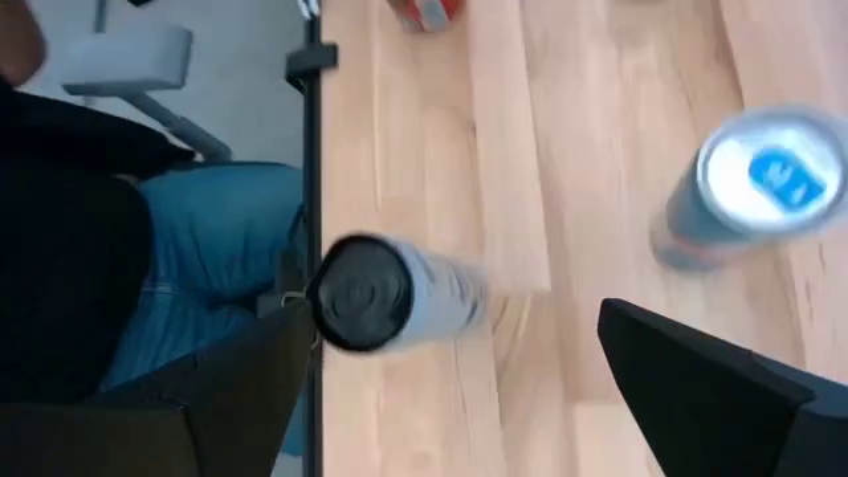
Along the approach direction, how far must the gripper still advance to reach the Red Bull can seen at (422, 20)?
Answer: 32.6 cm.
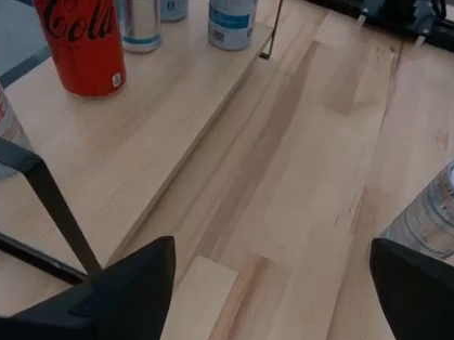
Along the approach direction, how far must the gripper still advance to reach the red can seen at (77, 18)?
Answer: 22.4 cm.
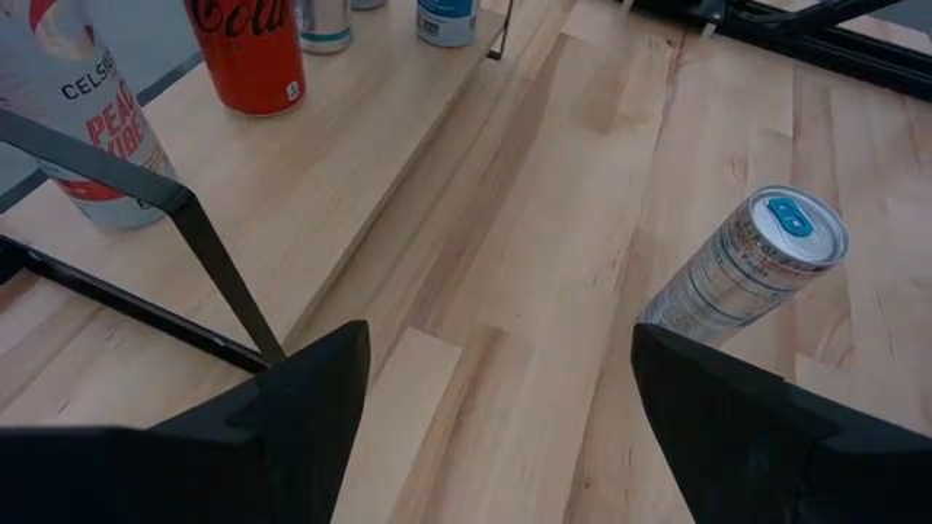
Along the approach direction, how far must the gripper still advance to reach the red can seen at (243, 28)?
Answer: 23.2 cm.
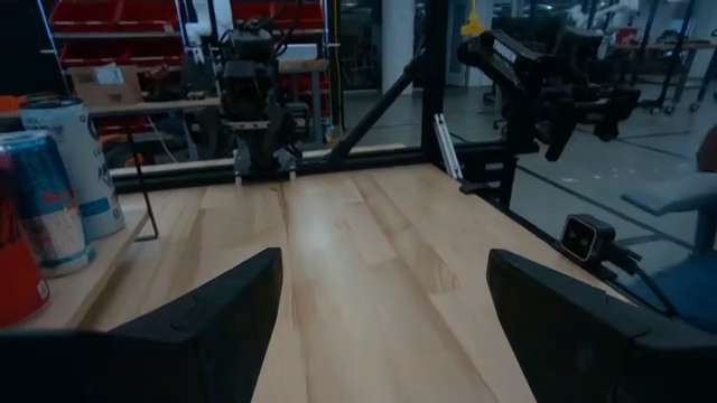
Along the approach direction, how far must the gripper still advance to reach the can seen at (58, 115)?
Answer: 27.6 cm.
